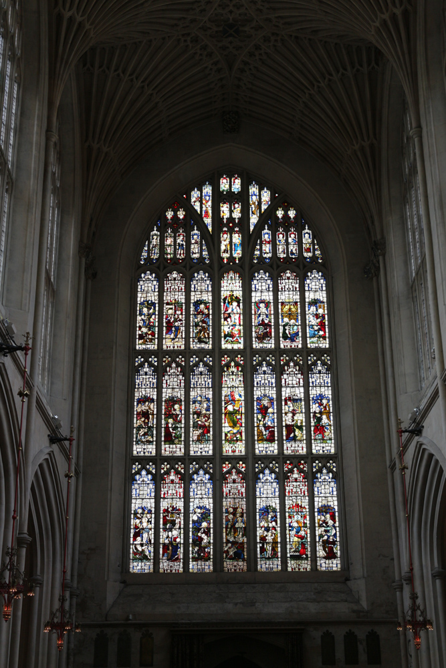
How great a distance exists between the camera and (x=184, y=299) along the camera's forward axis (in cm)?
2188

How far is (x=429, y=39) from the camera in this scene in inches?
648

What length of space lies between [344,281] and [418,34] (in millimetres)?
6479

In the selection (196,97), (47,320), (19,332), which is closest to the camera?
(19,332)

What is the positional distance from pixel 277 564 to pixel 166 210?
9.15m

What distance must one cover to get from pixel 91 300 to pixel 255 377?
14.0 ft

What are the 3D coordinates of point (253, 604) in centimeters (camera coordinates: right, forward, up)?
(63, 1861, -564)

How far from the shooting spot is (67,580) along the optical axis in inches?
693

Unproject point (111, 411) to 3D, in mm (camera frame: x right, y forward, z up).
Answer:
(-2507, 20031, -1749)

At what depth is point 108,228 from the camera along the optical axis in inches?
856

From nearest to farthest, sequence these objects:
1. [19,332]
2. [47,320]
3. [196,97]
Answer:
[19,332], [47,320], [196,97]

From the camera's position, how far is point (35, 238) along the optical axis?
15672 mm

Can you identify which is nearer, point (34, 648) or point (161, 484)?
point (34, 648)

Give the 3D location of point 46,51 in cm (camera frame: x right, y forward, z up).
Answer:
(-327, 1652, 523)

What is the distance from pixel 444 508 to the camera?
16.3 metres

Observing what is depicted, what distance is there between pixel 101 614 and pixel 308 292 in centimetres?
896

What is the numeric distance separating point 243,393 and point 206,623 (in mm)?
5407

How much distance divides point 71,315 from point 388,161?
7.92m

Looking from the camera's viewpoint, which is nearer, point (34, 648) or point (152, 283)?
point (34, 648)

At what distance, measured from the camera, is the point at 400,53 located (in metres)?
16.9

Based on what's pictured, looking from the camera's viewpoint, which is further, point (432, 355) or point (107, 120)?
point (107, 120)

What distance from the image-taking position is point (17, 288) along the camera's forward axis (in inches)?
588

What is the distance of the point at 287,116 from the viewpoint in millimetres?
21984
